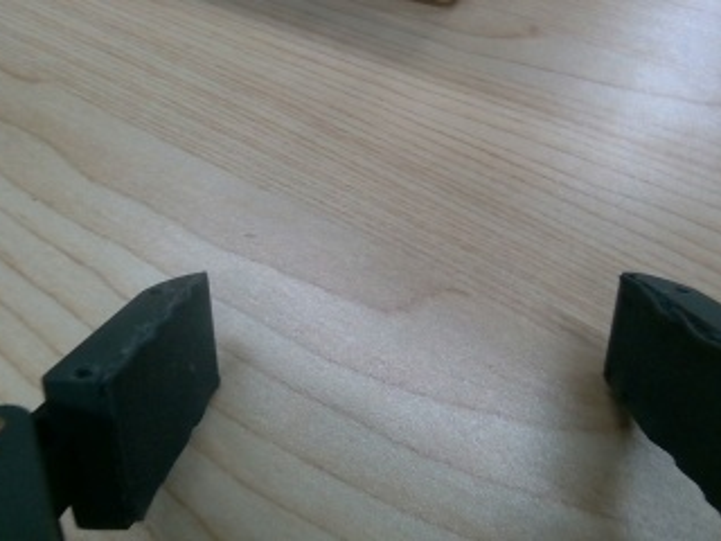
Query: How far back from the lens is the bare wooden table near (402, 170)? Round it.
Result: 13cm
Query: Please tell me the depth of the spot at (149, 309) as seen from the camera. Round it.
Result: 7cm
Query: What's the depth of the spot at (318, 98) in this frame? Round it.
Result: 14cm
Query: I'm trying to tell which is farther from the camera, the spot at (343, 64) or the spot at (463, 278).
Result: the spot at (343, 64)
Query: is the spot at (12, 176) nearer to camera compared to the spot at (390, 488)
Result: no
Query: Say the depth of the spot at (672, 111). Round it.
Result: 14cm
